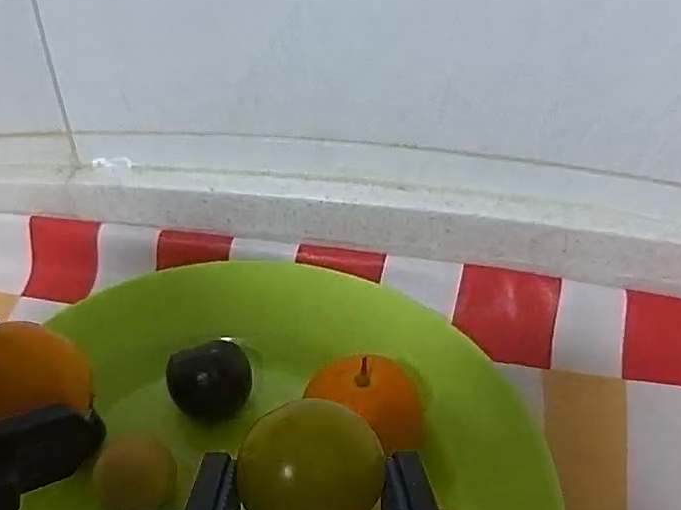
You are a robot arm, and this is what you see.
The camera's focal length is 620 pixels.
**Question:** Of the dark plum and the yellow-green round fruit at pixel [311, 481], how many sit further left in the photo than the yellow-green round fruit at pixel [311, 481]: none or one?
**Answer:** One

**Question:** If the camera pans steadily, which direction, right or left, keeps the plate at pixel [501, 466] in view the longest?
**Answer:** Right

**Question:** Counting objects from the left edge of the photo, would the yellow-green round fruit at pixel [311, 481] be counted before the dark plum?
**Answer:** No

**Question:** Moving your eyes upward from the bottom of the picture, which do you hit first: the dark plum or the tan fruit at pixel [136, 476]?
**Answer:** The tan fruit

